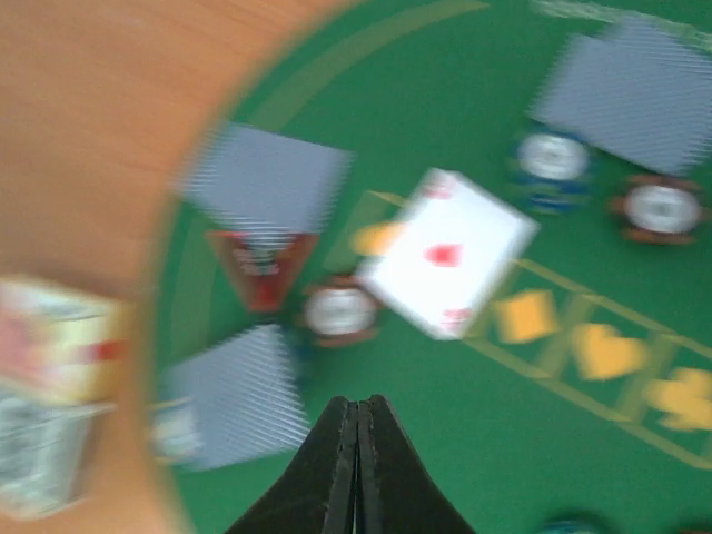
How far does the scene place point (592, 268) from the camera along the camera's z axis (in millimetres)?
250

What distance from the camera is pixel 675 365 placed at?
234mm

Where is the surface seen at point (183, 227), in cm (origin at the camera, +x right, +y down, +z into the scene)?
(-11.9, -2.7, 29.9)

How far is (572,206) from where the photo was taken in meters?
0.257

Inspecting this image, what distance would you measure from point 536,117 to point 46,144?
360 mm

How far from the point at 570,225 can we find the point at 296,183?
17.0cm

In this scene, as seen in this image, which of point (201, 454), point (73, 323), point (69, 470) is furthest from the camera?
point (73, 323)

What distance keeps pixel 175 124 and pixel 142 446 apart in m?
0.223

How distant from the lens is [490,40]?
28.6 cm

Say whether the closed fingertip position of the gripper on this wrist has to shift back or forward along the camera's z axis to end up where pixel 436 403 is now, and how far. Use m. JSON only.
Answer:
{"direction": "forward", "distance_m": 0.155}

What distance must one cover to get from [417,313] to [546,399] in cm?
8.6

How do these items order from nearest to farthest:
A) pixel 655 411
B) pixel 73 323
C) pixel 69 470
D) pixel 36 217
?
pixel 69 470 < pixel 655 411 < pixel 73 323 < pixel 36 217

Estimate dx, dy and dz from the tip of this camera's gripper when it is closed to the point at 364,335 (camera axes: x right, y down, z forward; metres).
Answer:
(0.003, 0.006, 0.156)

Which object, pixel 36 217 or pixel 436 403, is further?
pixel 36 217

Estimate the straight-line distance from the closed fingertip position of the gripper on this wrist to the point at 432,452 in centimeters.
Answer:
17.2

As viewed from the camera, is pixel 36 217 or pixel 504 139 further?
pixel 36 217

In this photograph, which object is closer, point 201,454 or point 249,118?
point 201,454

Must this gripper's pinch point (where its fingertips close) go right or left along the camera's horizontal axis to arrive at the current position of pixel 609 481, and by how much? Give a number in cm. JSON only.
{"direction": "right", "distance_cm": 4.7}

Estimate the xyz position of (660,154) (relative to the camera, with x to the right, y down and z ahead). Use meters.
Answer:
(0.177, -0.065, 0.251)

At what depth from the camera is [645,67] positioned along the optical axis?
0.262m

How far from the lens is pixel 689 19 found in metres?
0.265

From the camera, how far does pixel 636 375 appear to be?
0.236m

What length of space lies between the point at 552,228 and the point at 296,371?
17.3cm

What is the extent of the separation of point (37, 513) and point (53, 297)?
0.443 feet

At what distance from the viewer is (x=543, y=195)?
255 millimetres

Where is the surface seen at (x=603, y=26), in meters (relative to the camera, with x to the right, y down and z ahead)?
(0.157, -0.152, 0.274)

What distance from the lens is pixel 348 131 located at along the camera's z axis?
11.47 inches
